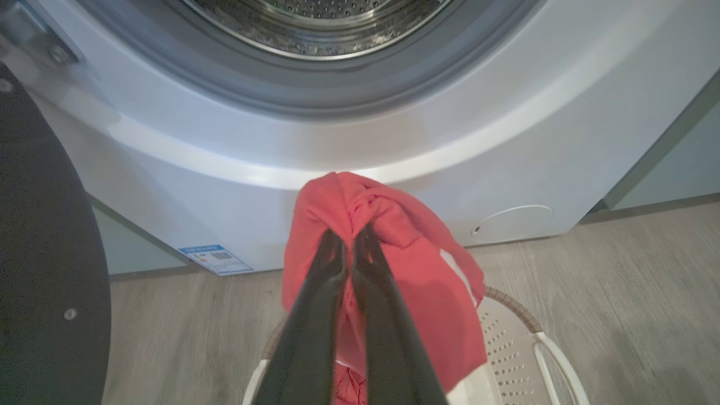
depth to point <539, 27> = 19.3 cm.
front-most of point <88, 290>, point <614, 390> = Point <88, 290>.
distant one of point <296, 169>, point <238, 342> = Point <238, 342>.
